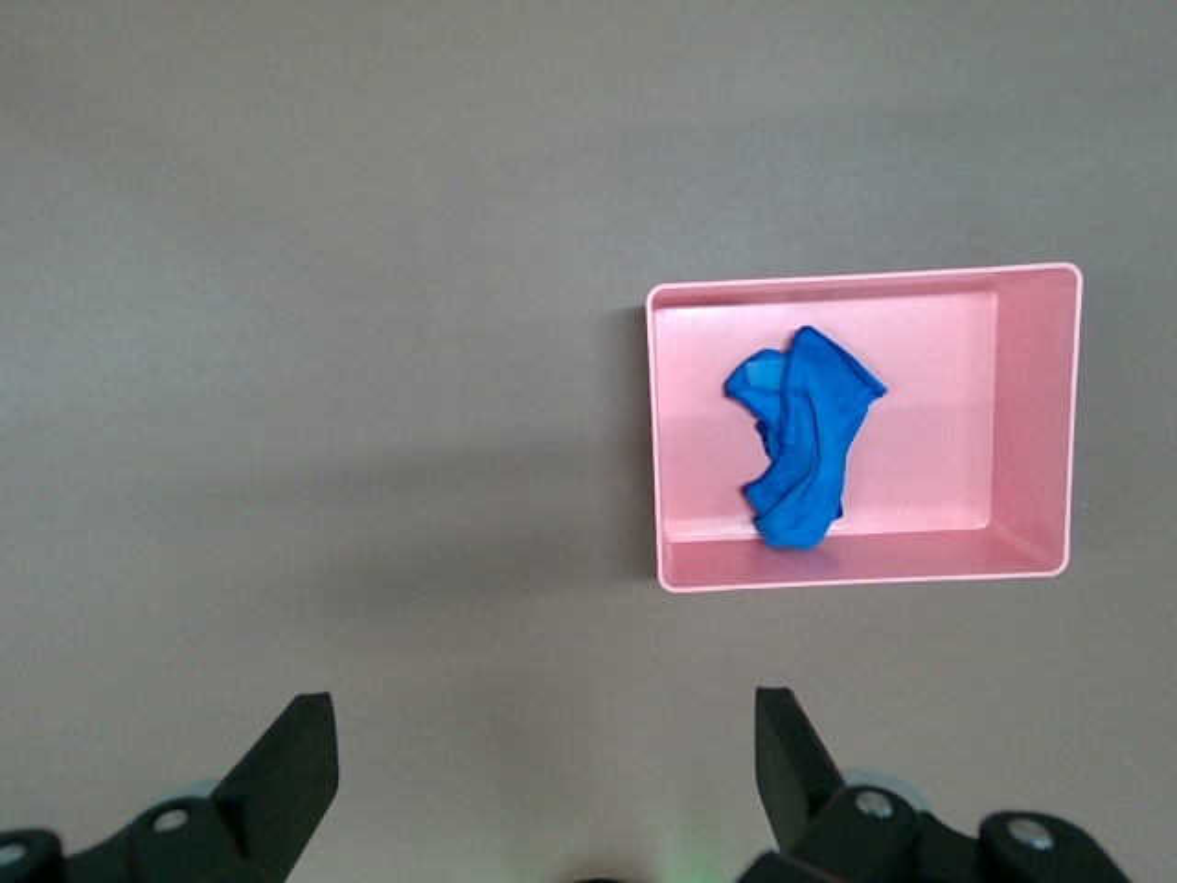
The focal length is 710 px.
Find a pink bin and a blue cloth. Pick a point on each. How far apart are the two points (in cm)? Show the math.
Pink bin: at (1030, 424), depth ~ 58.1 cm
Blue cloth: at (799, 436), depth ~ 60.8 cm
Difference across the image ~ 18.5 cm
Depth difference = 60.8 - 58.1 = 2.7 cm
Total distance = sqrt(difference across the image**2 + depth difference**2) = sqrt(18.5**2 + 2.7**2) = 18.7 cm
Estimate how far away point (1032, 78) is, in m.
0.585
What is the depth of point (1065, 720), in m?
0.673
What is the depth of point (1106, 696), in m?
0.668
